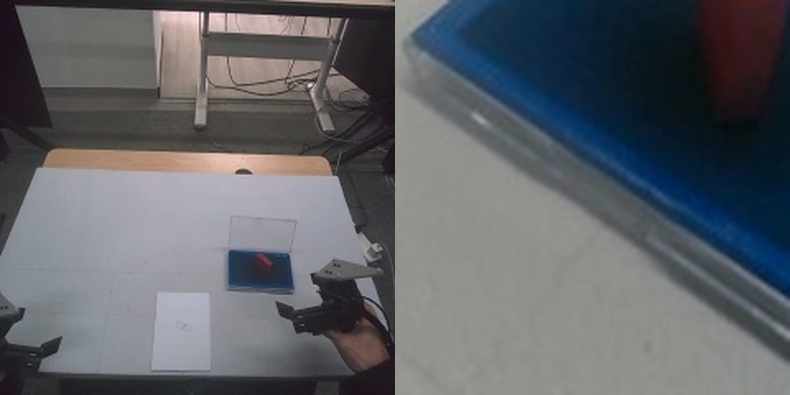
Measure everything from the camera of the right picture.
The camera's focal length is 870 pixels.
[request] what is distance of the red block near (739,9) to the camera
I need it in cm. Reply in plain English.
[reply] I'd say 16.9 cm.
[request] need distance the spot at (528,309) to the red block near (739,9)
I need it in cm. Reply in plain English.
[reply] Roughly 7.9 cm.
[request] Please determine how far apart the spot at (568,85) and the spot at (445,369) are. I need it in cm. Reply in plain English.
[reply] Just about 7.2 cm.
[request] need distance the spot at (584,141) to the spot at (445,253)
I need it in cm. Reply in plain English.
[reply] It comes to 4.2 cm.
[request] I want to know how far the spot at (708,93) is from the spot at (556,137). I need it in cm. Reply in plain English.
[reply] Just about 3.7 cm.
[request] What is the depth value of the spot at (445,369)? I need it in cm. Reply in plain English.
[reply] It's 18.8 cm away.
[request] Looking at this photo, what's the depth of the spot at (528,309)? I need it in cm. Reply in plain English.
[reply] Close to 19.4 cm.
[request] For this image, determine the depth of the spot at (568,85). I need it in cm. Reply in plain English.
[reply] The depth is 20.6 cm.
